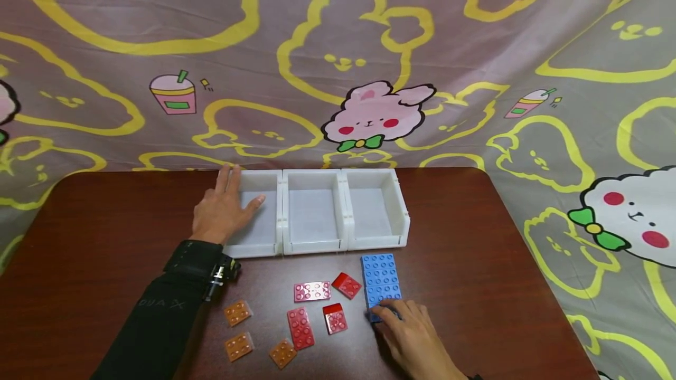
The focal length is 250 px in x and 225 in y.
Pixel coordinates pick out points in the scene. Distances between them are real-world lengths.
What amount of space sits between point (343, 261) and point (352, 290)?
2.48 inches

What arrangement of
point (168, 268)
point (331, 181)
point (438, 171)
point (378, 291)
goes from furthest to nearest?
1. point (438, 171)
2. point (331, 181)
3. point (378, 291)
4. point (168, 268)

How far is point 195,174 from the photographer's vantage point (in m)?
0.574

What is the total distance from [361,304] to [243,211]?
282 millimetres

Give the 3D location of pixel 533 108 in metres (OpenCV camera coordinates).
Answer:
(0.385, -0.183, 0.510)

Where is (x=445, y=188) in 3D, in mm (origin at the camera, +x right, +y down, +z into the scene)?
(270, -7, 661)

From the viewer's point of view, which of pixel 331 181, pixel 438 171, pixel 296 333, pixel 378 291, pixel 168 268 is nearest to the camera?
pixel 168 268

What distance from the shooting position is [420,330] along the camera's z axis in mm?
354

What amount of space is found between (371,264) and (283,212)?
0.202 metres

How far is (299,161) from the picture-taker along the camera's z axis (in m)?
0.584

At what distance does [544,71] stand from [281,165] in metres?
0.535

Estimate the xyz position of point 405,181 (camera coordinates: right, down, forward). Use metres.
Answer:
(0.163, -0.026, 0.656)

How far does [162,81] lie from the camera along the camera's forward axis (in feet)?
1.122

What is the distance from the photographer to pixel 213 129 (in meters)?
0.448

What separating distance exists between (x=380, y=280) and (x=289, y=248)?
0.603 feet

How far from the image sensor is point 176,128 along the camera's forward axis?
1.406 ft

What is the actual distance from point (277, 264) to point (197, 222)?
0.539ft

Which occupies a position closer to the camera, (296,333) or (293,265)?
(296,333)

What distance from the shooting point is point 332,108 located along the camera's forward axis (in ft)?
1.374

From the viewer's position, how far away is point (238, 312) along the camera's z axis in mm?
413

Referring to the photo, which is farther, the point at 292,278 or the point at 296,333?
the point at 292,278

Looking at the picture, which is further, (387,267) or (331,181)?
(331,181)

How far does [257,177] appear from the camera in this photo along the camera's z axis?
1.738 ft
